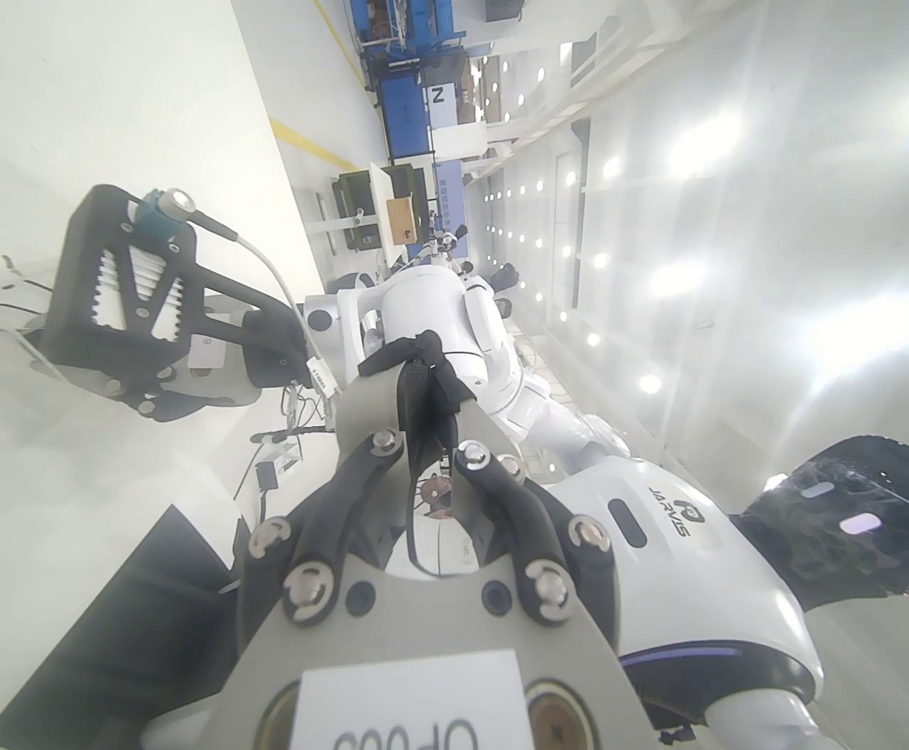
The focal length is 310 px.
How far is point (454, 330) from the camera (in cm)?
22.6
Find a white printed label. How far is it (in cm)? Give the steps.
Location: (462, 702)
Opposite edges: (298, 699), (524, 699)
Size in the image = 524 - 298 = 226 px
Real size ~ 3.3 cm
Distance = focal length * real size / size in the image = 310 * 3.3 / 226 = 4.5 cm
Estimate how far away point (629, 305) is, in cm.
486.8
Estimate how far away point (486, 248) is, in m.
7.01
